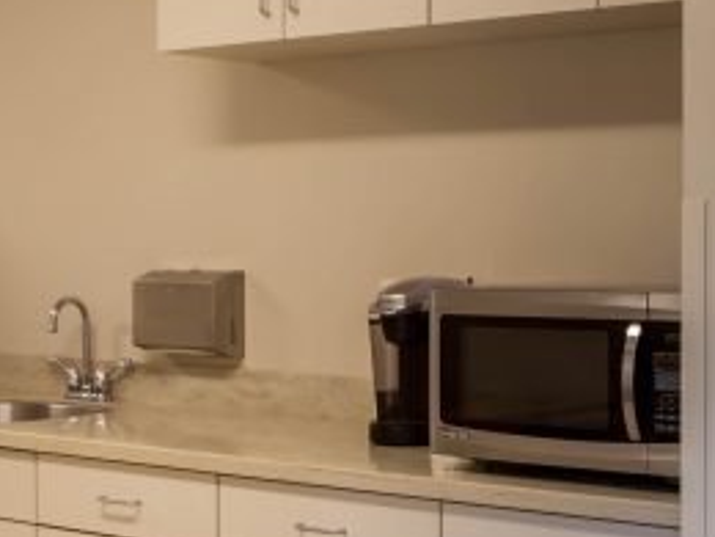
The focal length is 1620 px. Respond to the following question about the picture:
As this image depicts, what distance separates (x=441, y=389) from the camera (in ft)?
9.47

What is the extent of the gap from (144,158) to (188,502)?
1.30 m

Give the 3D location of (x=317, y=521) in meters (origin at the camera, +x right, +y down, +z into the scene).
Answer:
(-0.07, 0.46, 2.96)

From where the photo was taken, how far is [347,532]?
9.55 ft

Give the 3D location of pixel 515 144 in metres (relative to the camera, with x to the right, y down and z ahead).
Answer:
(0.34, -0.26, 3.47)

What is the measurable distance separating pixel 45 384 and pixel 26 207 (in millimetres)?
486

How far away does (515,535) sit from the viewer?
268 cm

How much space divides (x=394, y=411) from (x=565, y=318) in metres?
0.64

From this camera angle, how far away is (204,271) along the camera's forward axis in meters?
4.05

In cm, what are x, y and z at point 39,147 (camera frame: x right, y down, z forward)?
(-86, -33, 448)

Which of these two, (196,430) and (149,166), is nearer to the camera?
(196,430)

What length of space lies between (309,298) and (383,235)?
10.6 inches

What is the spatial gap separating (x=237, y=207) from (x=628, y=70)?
1.14 metres

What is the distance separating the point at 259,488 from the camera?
3057 millimetres

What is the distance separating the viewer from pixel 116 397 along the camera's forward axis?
4241 millimetres

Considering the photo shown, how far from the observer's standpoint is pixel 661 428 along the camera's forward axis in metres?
2.55

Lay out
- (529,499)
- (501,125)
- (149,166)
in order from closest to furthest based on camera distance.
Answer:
(529,499)
(501,125)
(149,166)

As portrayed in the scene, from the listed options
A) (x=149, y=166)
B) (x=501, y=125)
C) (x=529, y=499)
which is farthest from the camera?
(x=149, y=166)

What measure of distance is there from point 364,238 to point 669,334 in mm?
1298

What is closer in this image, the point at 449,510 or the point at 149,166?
the point at 449,510

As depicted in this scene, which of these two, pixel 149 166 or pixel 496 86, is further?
pixel 149 166

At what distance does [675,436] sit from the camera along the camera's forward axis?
2.54 meters

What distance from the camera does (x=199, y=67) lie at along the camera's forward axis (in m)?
4.11
